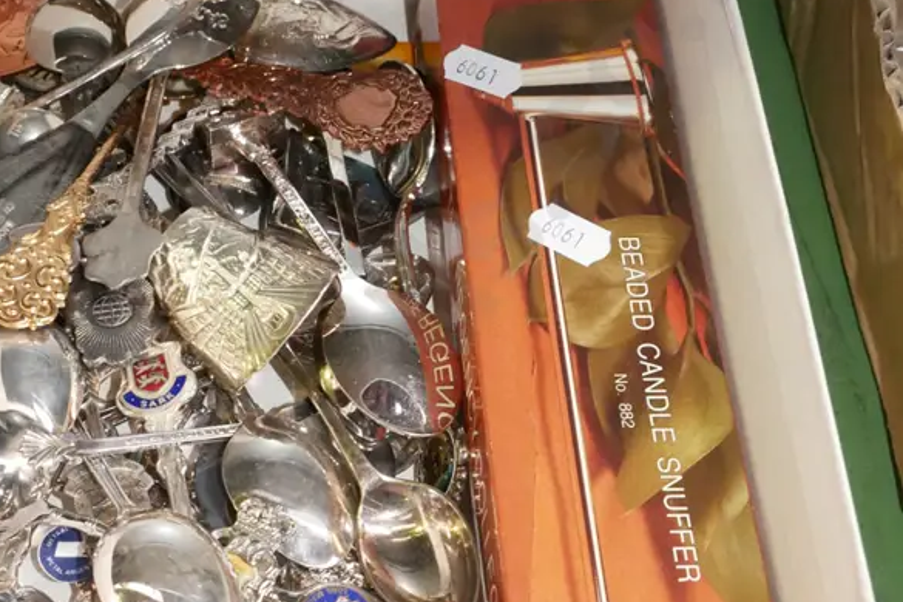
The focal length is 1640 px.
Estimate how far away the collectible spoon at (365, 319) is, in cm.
39.9
